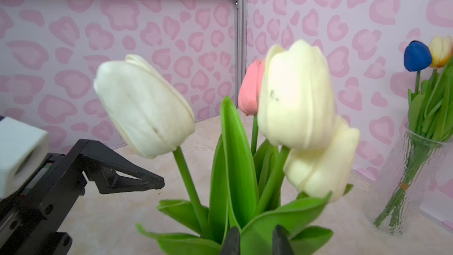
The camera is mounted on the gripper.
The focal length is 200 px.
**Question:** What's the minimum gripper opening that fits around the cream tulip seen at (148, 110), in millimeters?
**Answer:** around 29 mm

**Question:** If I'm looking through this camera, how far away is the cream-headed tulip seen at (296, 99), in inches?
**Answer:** around 2.9 in

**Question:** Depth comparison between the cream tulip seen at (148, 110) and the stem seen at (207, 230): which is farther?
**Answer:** the stem

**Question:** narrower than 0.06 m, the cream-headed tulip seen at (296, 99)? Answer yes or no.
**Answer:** yes

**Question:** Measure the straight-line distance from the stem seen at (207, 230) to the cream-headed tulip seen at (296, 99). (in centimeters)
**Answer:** around 10.3 cm

